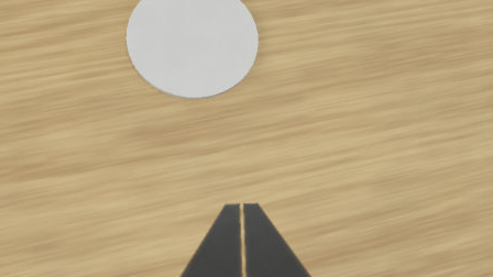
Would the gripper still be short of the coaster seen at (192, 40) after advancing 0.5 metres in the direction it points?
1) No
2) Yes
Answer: 1) No
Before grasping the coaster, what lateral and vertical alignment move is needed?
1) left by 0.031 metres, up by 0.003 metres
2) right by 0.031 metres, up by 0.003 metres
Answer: 1) left by 0.031 metres, up by 0.003 metres
